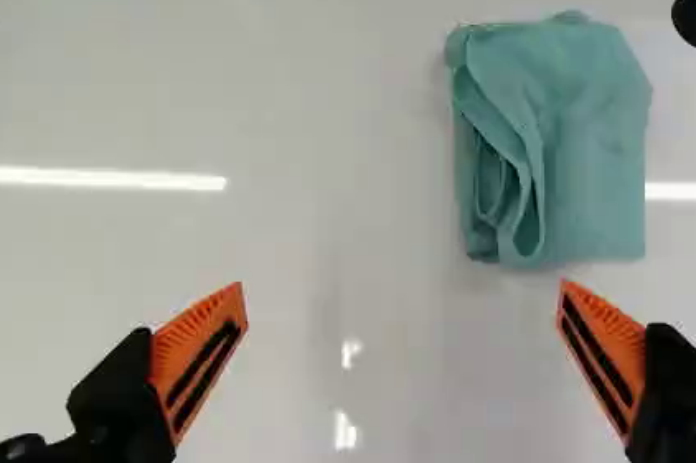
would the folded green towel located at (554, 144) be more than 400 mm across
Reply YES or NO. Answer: NO
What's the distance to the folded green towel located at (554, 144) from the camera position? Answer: 33.7 cm
